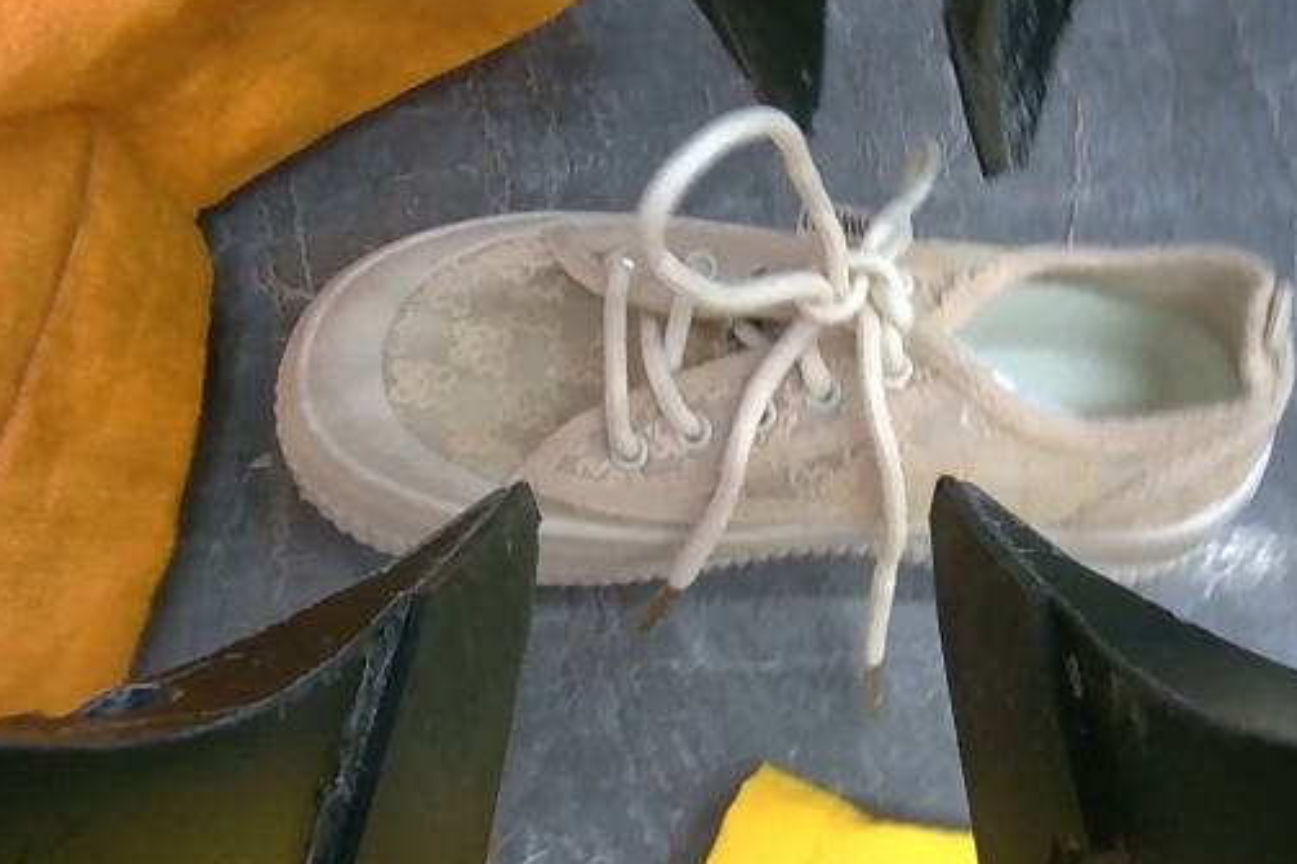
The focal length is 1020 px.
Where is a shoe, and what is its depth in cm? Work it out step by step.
Position in the image: (710, 393)
Edge pixels: (342, 274), (1253, 491)
Apparent size = √((1253 - 342)² + (491 - 274)²) = 936 px
Real size ≈ 22.6 cm
Depth = focal length · real size / apparent size = 1020 · 22.6 / 936 = 24.6 cm
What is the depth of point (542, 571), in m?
0.254
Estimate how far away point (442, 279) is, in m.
0.247
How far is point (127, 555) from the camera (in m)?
0.241
